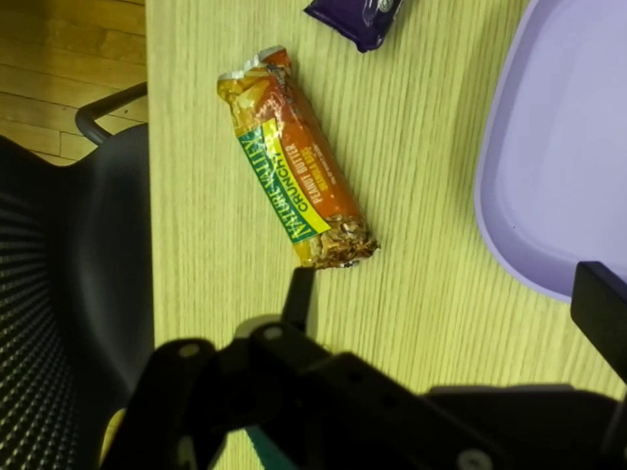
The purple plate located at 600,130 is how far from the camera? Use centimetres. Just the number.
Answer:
24.0
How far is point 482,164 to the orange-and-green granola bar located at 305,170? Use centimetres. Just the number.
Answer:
9.1
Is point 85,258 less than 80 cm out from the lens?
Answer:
yes
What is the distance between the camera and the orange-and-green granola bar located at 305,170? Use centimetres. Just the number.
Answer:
25.5
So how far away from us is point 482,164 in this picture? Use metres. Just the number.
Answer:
0.229
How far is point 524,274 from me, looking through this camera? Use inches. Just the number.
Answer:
9.6
